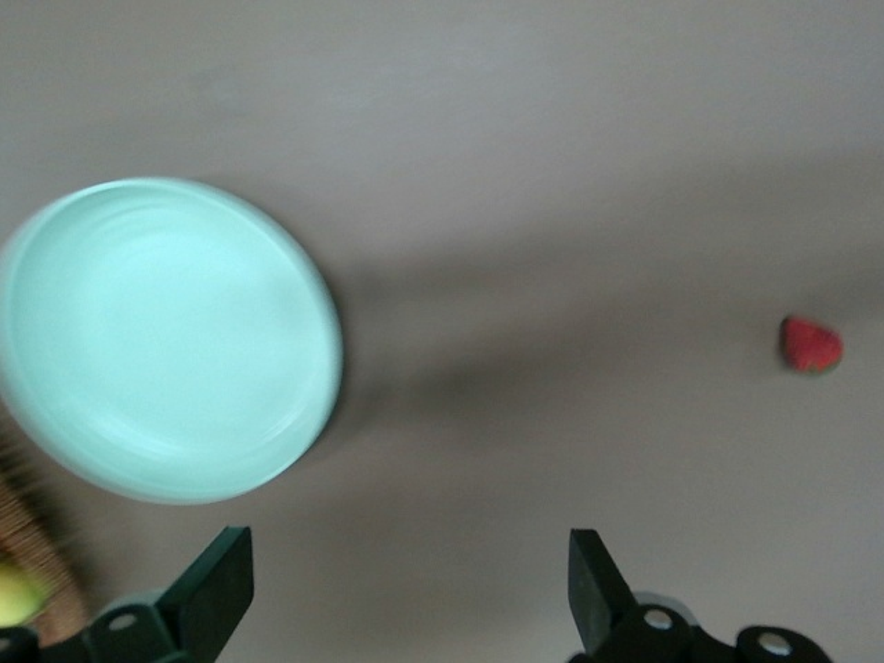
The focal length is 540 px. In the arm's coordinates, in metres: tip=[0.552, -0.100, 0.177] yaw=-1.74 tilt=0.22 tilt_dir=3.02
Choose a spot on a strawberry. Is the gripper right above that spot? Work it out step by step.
Strawberry: at (811, 348)
Going straight down, the gripper lands at: (425, 345)
Gap right in the picture ≈ 0.242 m
Gap up in the picture ≈ -0.004 m
Picture right, in the arm's axes = (cos(yaw), sin(yaw)) = (cos(-1.74), sin(-1.74)) = (-0.168, -0.986)
Picture up, in the arm's axes = (-sin(yaw), cos(yaw)) = (0.986, -0.168)
Move = gap right × picture right + gap up × picture up = 0.242 × (-0.168, -0.986) + (-0.004) × (0.986, -0.168) = (-0.045, -0.238) m
Goal = tip + move = (0.552, -0.100) + (-0.045, -0.238) = (0.507, -0.338) m
Length of the move = √((-0.045)² + (-0.238)²) = 0.242 m
Lined up (within 0.02 m)? 0.242 ≥ 0.02, so no
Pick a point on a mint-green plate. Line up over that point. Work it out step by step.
Mint-green plate: at (170, 330)
Going straight down, the gripper lands at: (425, 345)
Gap right in the picture ≈ -0.159 m
Gap up in the picture ≈ 0.015 m
Picture right, in the arm's axes = (cos(yaw), sin(yaw)) = (cos(-1.74), sin(-1.74)) = (-0.168, -0.986)
Picture up, in the arm's axes = (-sin(yaw), cos(yaw)) = (0.986, -0.168)
Move = gap right × picture right + gap up × picture up = -0.159 × (-0.168, -0.986) + 0.015 × (0.986, -0.168) = (0.042, 0.154) m
Goal = tip + move = (0.552, -0.100) + (0.042, 0.154) = (0.594, 0.054) m
Length of the move = √(0.042² + 0.154²) = 0.160 m
Lined up to begin with (within 0.02 m)? 0.160 ≥ 0.02, so no
